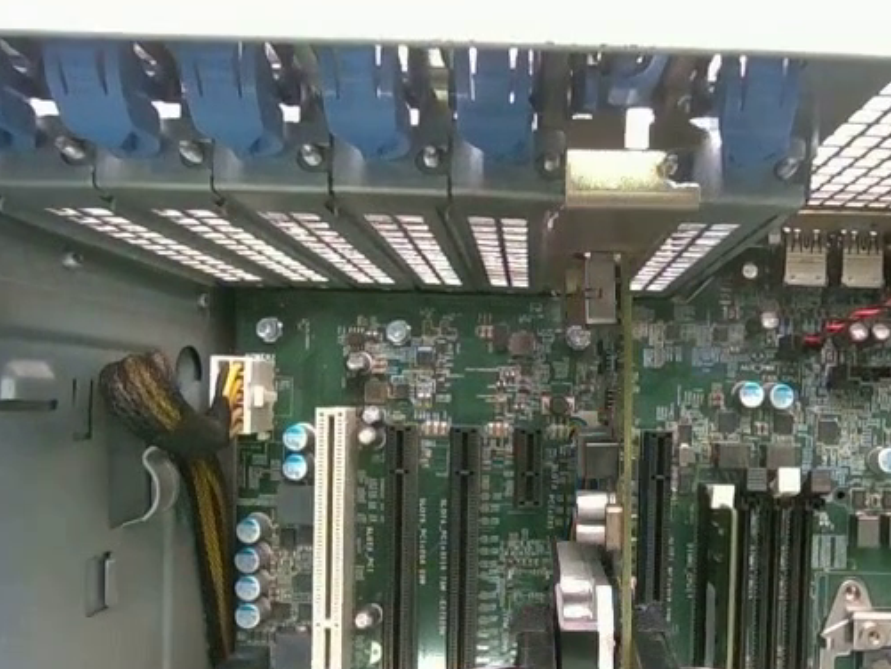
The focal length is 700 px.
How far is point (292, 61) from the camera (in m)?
0.111
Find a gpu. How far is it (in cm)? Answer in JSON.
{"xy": [585, 636], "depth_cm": 13.2}
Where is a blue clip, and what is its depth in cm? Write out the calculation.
Pixel: (363, 100)
Opposite edges: (324, 108), (403, 96)
Apparent span = sqrt((403 - 324)^2 + (108 - 96)^2) = 80 px
Actual span ≈ 1.2 cm
Depth = focal length * actual span / apparent span = 700 * 1.2 / 80 = 10.5 cm
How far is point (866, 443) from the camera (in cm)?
23.1
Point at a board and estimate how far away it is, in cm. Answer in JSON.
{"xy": [495, 386], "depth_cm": 22.8}
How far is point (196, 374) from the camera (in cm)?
21.6
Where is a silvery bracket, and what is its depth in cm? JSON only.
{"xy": [632, 201], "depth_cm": 12.0}
